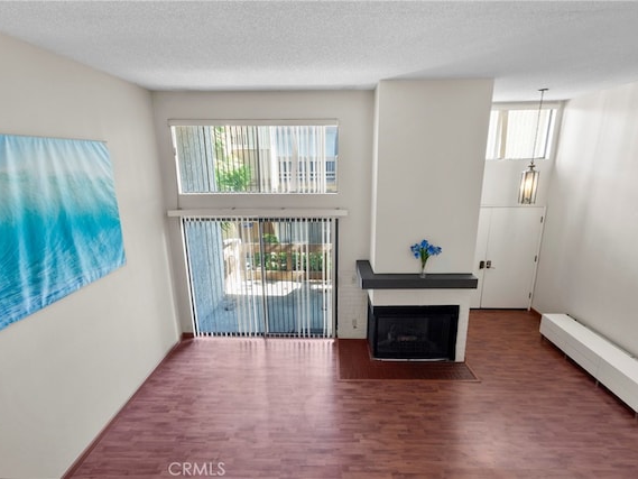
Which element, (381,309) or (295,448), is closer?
(295,448)

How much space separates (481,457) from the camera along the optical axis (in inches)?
107

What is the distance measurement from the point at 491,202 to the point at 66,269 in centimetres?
558

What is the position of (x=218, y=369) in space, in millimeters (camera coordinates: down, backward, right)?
(1677, -4009, -1296)

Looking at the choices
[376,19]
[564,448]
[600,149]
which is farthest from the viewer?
[600,149]

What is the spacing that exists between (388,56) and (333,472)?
3534 mm

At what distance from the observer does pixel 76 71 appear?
278 centimetres

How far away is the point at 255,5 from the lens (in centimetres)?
170

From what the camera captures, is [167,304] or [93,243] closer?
[93,243]

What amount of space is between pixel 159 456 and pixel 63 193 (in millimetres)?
2436

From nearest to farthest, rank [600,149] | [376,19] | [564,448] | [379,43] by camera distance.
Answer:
[376,19], [379,43], [564,448], [600,149]

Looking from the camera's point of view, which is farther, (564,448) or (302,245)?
(302,245)

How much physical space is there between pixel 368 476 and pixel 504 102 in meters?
5.23

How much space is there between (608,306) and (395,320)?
2653 mm

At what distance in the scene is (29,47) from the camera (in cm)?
235

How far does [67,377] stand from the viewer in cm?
266

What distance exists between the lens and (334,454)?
2777mm

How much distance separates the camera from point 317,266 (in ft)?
14.6

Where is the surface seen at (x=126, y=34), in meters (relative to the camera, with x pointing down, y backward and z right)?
(-1.40, -2.13, -1.31)

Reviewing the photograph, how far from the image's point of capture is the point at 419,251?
3765 millimetres

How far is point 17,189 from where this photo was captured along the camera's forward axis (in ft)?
7.23

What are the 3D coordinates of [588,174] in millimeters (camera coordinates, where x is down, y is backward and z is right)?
(-902, -4203, 3737)

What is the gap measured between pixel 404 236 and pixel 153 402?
3457mm
